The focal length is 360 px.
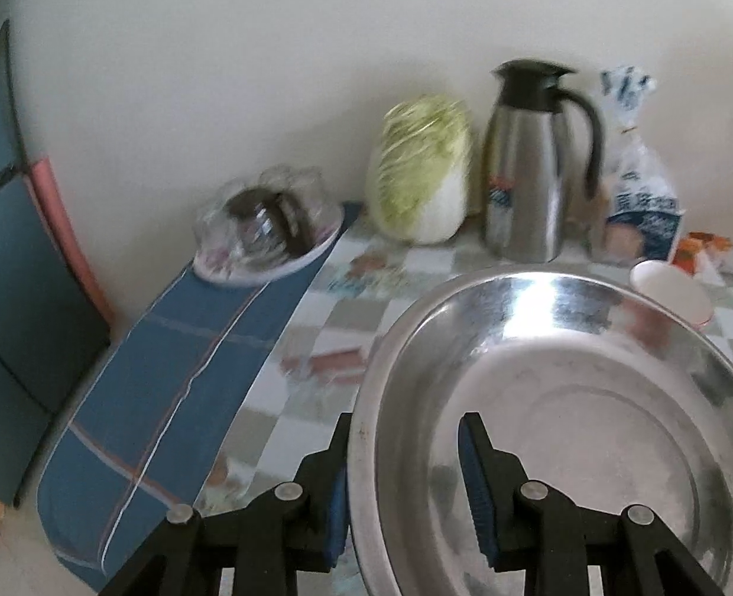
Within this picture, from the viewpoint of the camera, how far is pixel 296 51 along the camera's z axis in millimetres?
515

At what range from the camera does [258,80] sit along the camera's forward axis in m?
0.564

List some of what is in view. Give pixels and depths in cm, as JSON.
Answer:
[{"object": "blue cloth", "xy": [172, 397], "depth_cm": 38.2}, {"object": "large steel basin", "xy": [574, 427], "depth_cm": 14.2}, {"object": "blue-white bag", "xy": [642, 189], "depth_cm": 35.2}, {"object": "steel thermos jug", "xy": [532, 159], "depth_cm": 39.0}, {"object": "cabbage", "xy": [420, 165], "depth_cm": 42.5}]

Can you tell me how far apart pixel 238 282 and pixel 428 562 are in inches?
19.26

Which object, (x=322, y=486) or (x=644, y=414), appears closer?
(x=322, y=486)

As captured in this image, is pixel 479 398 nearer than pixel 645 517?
No

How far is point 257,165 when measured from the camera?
67.9 centimetres

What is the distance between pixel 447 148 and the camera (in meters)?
0.408

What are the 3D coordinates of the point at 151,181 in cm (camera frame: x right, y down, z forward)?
(-55.1, -30.3, 77.4)

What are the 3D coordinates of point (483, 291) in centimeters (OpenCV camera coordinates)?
(5.3, -0.3, 15.9)

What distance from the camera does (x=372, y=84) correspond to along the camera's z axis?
20.61 inches

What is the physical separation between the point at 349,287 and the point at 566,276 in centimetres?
33.7

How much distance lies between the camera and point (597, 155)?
0.327 metres

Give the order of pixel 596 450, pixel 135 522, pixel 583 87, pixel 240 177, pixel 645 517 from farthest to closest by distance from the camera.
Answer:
pixel 240 177 → pixel 583 87 → pixel 135 522 → pixel 596 450 → pixel 645 517

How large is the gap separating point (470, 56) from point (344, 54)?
200 millimetres

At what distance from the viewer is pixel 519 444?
5.38 inches

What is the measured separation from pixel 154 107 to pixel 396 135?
2.017 feet

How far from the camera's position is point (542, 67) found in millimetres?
323
